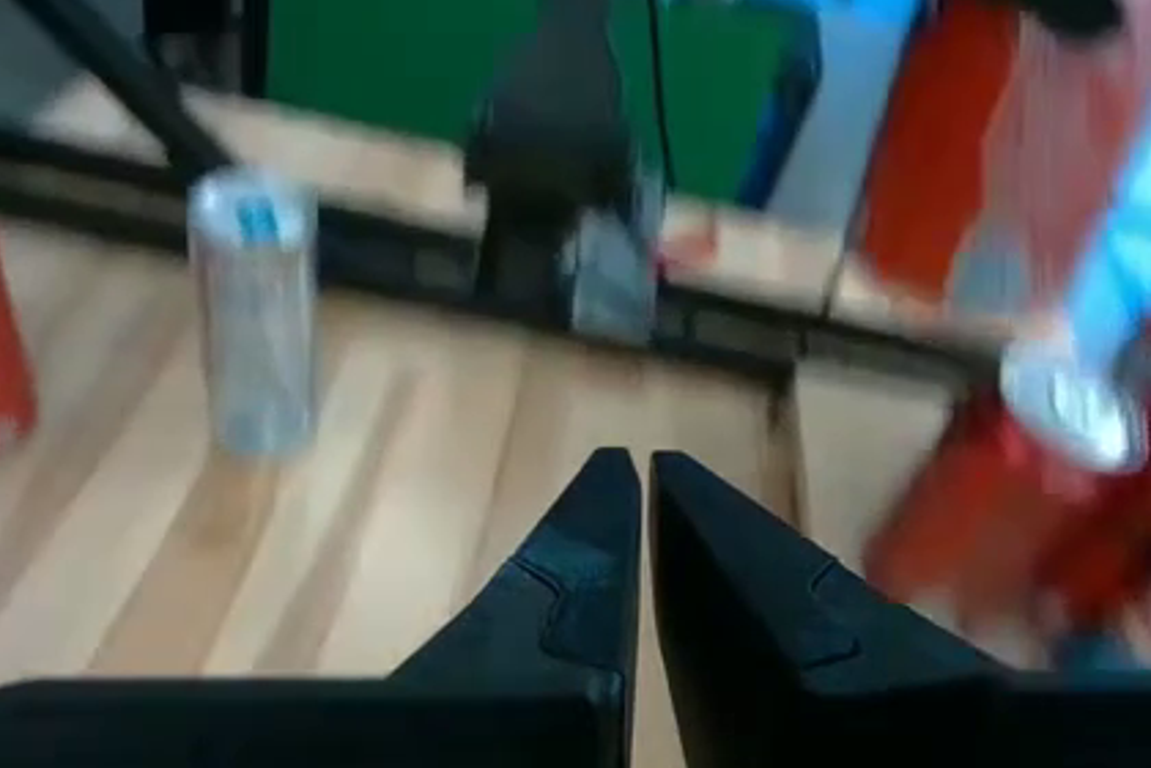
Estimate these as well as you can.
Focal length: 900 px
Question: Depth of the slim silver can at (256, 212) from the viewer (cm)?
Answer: About 36.9 centimetres

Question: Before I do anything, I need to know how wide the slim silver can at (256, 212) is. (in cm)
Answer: About 4.6 centimetres

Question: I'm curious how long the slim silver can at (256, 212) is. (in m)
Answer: About 0.134 metres

